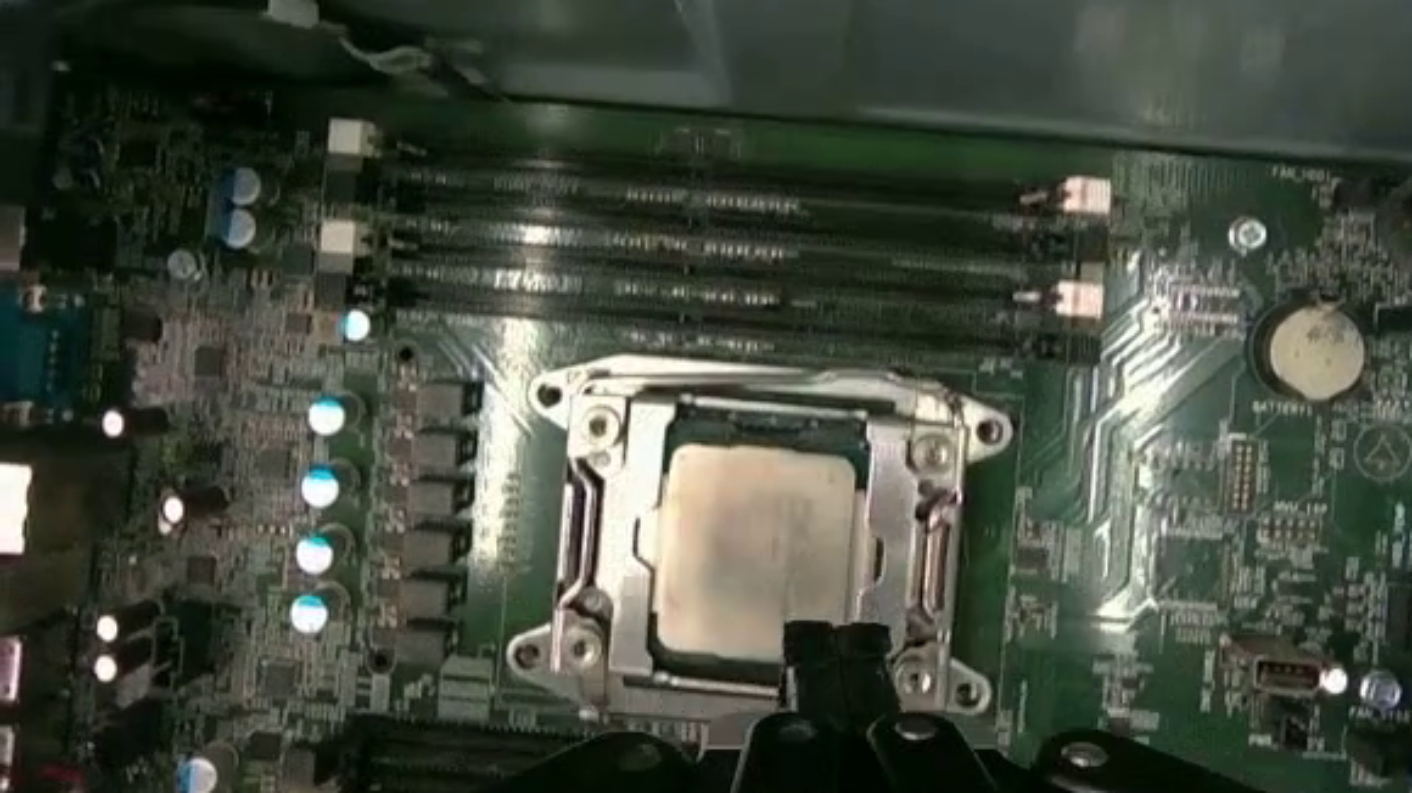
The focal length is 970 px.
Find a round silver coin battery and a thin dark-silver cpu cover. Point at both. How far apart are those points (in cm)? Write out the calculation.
Round silver coin battery: pixel (1313, 349), depth: about 19.9 cm
Thin dark-silver cpu cover: pixel (933, 541), depth: about 19.9 cm
Offset in the image plane: about 8.8 cm
Depth offset = 19.9 - 19.9 = 0.0 cm
Total distance = sqrt(offset in the image plane^2 + depth offset^2) = sqrt(8.8^2 + 0.0^2) = 8.8 cm
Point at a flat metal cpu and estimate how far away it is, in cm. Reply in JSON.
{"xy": [758, 546], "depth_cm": 19.7}
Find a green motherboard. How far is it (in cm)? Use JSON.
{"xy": [1194, 431], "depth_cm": 20.5}
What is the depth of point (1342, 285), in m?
0.205
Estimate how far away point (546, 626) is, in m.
0.204
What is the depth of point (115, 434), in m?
0.195
